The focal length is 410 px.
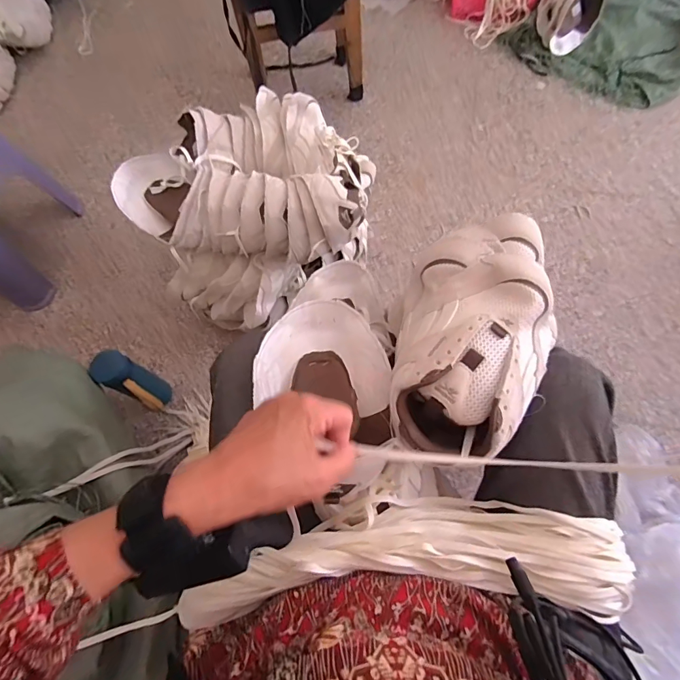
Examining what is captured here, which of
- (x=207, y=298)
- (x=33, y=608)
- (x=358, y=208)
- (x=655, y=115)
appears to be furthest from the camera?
(x=655, y=115)

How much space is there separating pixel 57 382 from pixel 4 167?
0.626 m

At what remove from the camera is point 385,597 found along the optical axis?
1.144ft

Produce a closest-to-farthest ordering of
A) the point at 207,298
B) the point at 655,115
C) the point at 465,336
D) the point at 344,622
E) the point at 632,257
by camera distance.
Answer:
the point at 344,622, the point at 465,336, the point at 207,298, the point at 632,257, the point at 655,115

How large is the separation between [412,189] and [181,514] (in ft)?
3.426

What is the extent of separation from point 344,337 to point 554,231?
2.627 ft

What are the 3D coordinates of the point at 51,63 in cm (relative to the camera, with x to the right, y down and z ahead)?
(-94.8, -91.1, 134.9)

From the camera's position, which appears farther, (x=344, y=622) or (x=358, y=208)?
(x=358, y=208)

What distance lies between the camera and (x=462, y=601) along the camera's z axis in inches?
14.08

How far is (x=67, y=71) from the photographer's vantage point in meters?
1.330

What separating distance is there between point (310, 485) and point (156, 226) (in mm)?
635

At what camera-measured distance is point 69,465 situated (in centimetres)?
62.2

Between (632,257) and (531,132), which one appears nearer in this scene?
(632,257)

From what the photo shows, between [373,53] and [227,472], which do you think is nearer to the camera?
[227,472]

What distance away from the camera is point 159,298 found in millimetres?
1008

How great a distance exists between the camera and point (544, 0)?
1260 mm

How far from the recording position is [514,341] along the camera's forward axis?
0.388 meters

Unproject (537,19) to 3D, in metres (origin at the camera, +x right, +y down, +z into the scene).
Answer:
(0.618, -1.002, 1.280)

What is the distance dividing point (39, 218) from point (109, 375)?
0.652 meters

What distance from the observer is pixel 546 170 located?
1.123 metres

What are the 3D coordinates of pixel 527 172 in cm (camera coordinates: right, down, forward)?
(51.3, -45.6, 111.9)

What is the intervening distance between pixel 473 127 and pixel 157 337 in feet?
3.366

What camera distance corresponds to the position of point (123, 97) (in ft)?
4.210
